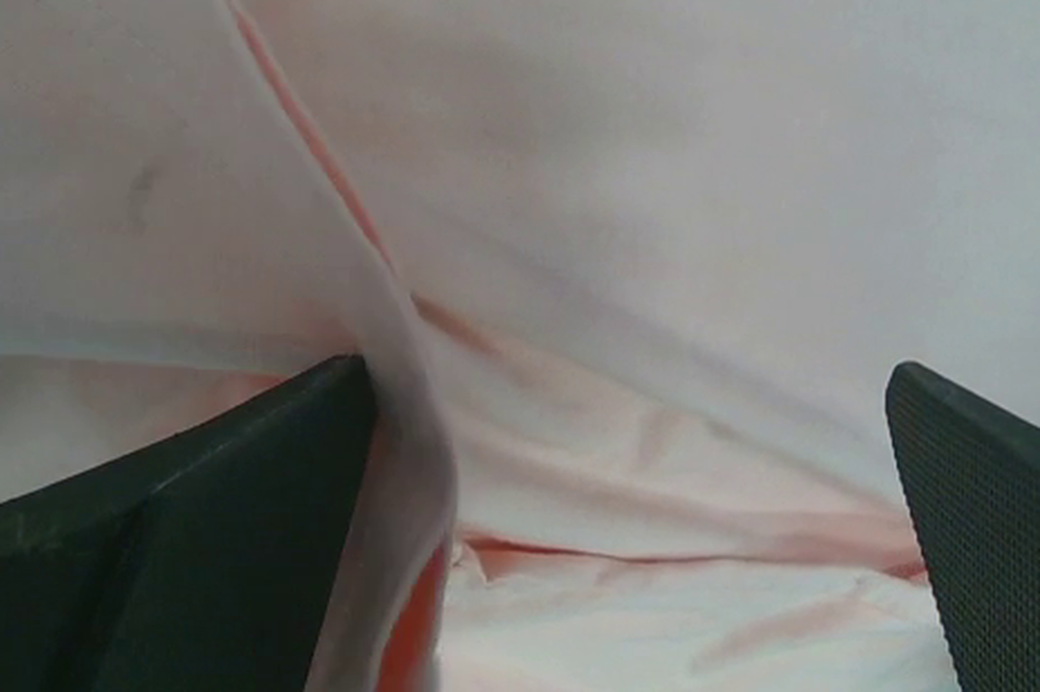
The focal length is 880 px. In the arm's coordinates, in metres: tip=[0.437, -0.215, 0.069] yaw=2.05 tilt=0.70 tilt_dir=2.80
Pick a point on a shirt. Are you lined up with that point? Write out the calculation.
Shirt: pixel (785, 128)
Where the gripper would land if it went straight down: (503, 270)
Offset right in the picture: about 0.075 m
Offset up in the picture: about 0.022 m
Picture right, in the arm's axes = (cos(yaw), sin(yaw)) = (cos(2.05), sin(2.05)) = (-0.461, 0.887)
Picture up, in the arm's axes = (-sin(yaw), cos(yaw)) = (-0.887, -0.461)
Move = offset right * picture right + offset up * picture up = 0.075 * (-0.461, 0.887) + 0.022 * (-0.887, -0.461) = (-0.054, 0.056) m
Target = tip + move = (0.437, -0.215) + (-0.054, 0.056) = (0.383, -0.159) m
Length of the move = sqrt((-0.054)^2 + 0.056^2) = 0.078 m
Lined up (within 0.02 m)? 0.078 >= 0.02, so no
